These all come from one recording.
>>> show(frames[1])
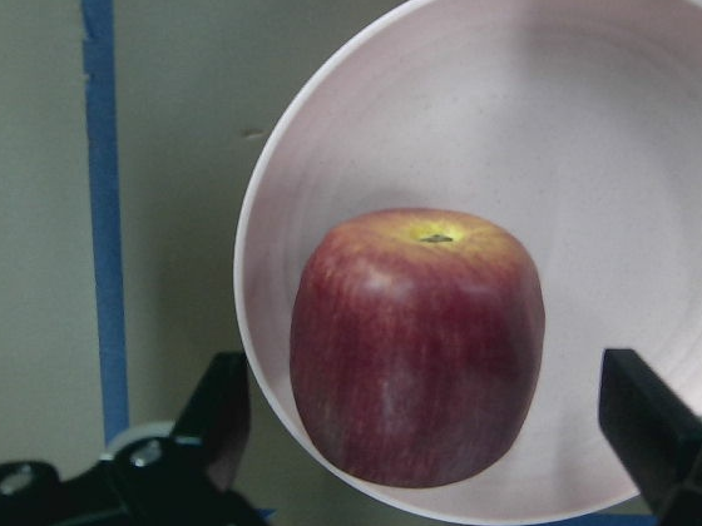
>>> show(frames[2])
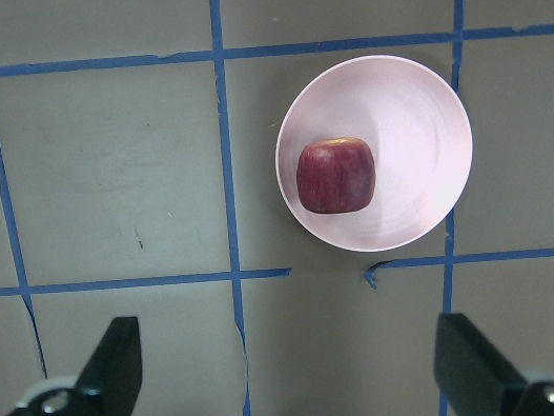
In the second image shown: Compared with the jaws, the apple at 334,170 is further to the right in the image.
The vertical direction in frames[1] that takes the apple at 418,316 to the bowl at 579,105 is up.
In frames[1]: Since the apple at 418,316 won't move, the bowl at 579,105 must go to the left in the image to meet it.
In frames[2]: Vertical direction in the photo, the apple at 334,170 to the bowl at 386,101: up.
